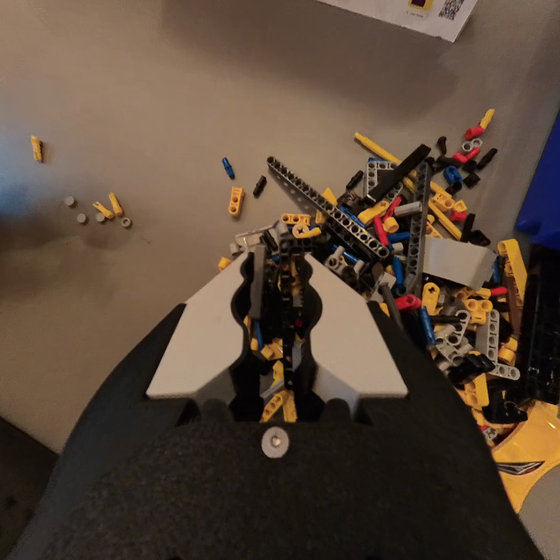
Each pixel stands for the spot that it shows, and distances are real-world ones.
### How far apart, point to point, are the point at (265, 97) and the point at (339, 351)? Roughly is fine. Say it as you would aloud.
Twenty-two centimetres

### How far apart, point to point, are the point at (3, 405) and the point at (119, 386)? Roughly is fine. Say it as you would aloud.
Twenty-five centimetres

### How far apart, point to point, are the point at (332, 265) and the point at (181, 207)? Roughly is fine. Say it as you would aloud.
Fourteen centimetres

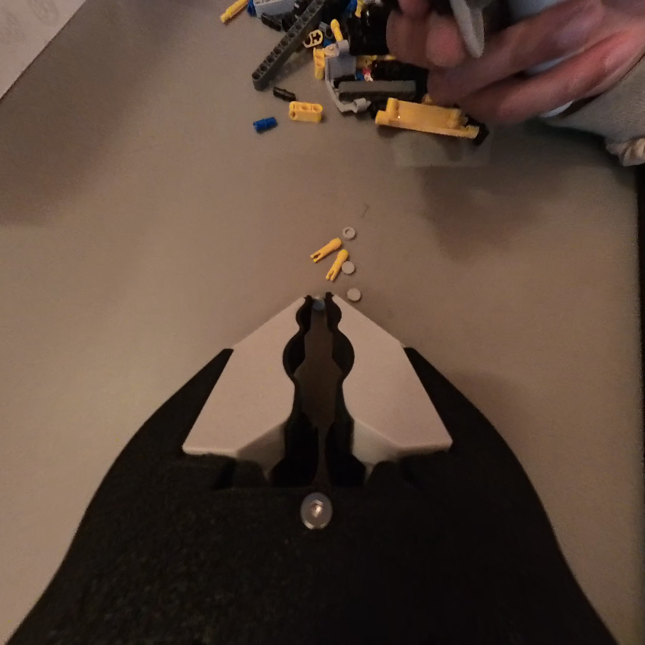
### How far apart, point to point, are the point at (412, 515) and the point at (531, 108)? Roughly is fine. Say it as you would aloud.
Eighteen centimetres

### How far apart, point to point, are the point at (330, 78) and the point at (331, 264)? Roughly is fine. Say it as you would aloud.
Fifteen centimetres

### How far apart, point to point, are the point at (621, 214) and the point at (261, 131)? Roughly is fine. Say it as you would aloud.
Twenty-seven centimetres

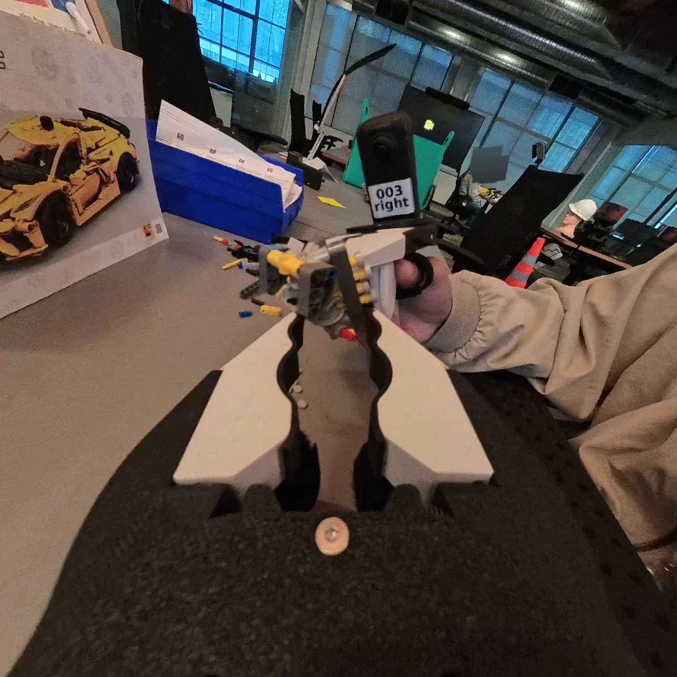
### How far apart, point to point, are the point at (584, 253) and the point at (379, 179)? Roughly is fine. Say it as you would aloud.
Three hundred thirty-four centimetres

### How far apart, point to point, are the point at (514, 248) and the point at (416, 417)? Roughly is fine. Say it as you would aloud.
One hundred twenty-six centimetres

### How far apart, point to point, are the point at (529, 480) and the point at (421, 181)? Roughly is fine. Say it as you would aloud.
One hundred forty-four centimetres

